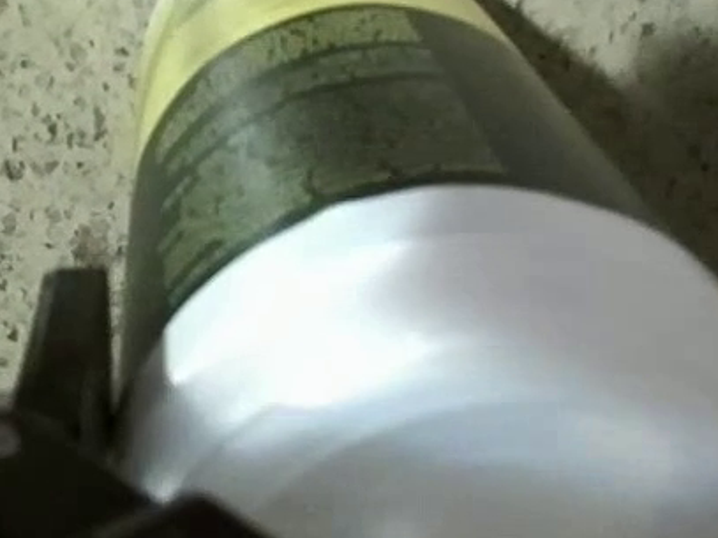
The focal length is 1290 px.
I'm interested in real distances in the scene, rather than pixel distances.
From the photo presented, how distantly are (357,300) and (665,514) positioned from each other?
1.35 inches

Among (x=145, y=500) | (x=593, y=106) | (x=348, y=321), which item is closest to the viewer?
(x=145, y=500)

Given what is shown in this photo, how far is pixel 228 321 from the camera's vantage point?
13.4 centimetres

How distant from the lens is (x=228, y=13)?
0.230 metres

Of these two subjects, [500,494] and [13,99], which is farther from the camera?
[13,99]

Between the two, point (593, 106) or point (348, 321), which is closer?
point (348, 321)

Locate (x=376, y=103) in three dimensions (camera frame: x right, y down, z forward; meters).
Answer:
(0.002, -0.022, 0.170)

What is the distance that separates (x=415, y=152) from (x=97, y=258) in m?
0.204

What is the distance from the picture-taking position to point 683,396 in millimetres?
124

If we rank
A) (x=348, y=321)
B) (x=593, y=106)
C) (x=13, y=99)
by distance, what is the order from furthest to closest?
(x=593, y=106) > (x=13, y=99) > (x=348, y=321)

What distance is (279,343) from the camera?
0.128 meters

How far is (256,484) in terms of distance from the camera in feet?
0.401

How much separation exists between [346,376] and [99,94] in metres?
0.217

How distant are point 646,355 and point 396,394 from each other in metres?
0.024

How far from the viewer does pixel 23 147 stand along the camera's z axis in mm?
325

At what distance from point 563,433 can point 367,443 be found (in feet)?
0.058

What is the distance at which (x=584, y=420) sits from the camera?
0.396ft

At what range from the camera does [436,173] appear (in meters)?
0.147

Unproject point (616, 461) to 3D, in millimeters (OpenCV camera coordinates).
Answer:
(23, 17, 120)

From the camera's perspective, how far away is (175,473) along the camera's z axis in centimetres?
12.6

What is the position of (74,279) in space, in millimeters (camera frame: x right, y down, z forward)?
(-33, 1, 149)

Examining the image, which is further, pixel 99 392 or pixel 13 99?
pixel 13 99
